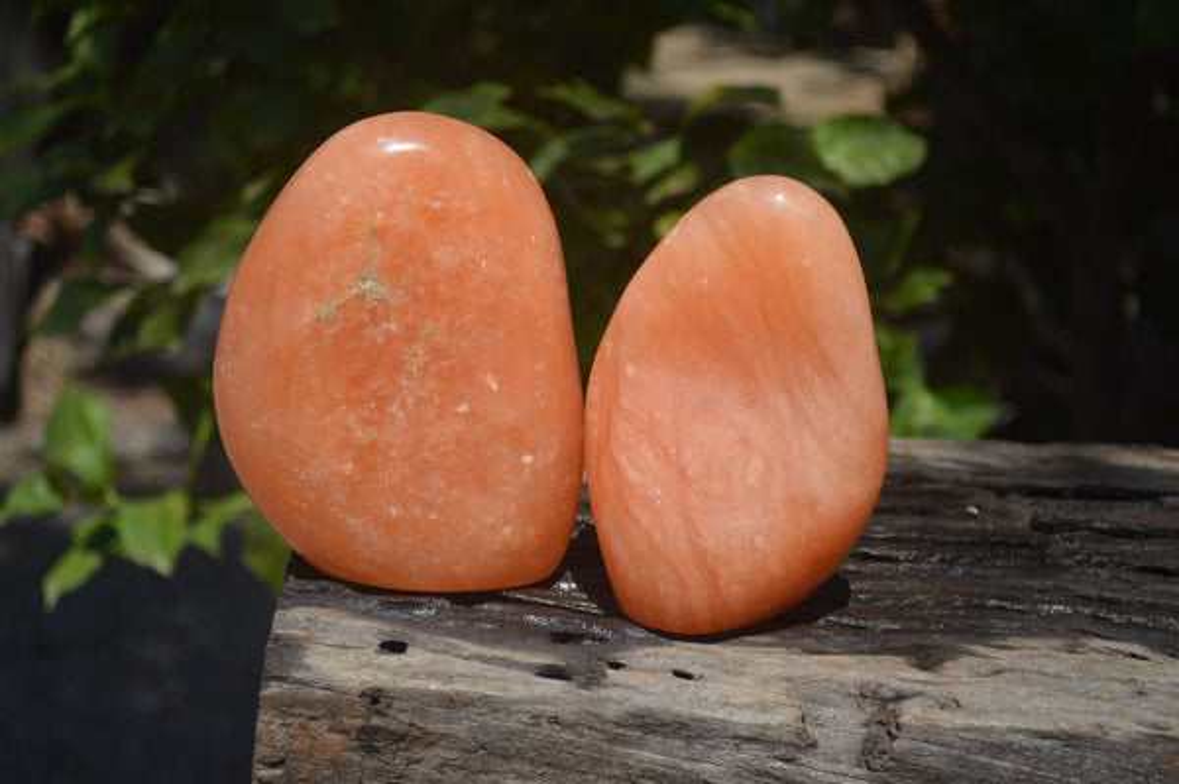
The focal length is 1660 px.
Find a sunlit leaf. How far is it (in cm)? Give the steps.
Pixel: (867, 150)
Edge pixels: (814, 142), (924, 158)
Size in pixels = √((924 - 814)² + (158 - 142)²) = 111 px
Physical size ≈ 4.5 cm
Depth = focal length · physical size / size in pixels = 1660 · 4.5 / 111 = 67.3 cm
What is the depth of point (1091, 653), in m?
0.538
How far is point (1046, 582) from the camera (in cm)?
57.8
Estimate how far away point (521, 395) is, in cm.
54.0
